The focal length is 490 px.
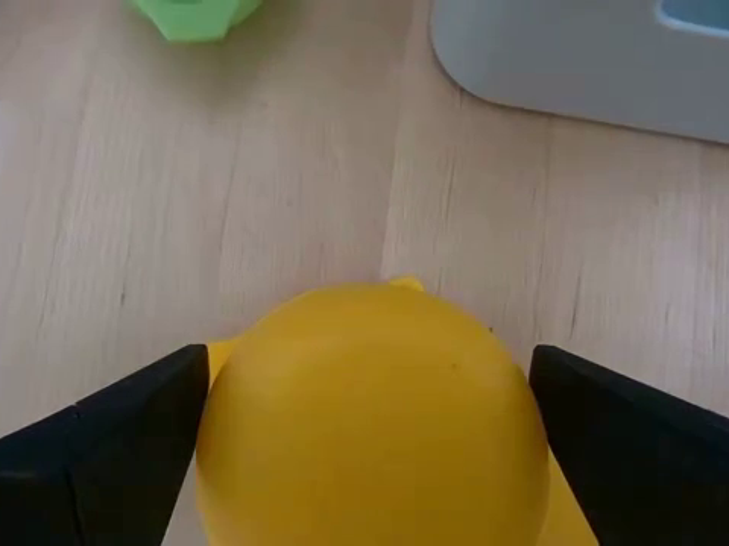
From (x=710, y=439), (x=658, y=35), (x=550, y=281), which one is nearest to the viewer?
(x=710, y=439)

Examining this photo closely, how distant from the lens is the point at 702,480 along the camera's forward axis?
2.65 inches

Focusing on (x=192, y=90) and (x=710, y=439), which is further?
(x=192, y=90)

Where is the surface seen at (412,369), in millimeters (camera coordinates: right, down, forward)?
(8, 18, 90)

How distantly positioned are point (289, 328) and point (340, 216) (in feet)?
0.17

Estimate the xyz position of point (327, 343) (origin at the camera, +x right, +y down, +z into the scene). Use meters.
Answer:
(-0.007, 0.013, 0.090)

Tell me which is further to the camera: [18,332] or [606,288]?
[606,288]

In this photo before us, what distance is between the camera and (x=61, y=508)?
0.05m

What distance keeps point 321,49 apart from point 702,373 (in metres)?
0.14

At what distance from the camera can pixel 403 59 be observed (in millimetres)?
142

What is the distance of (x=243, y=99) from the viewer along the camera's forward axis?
5.34 inches

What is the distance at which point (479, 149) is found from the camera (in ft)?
0.47

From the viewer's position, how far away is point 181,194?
131 millimetres

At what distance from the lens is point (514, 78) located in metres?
0.14

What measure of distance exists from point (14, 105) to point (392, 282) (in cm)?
11.6

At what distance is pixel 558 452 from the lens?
9.8 centimetres

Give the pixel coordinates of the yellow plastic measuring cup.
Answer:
(374, 410)

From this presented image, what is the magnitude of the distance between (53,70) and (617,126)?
161 mm
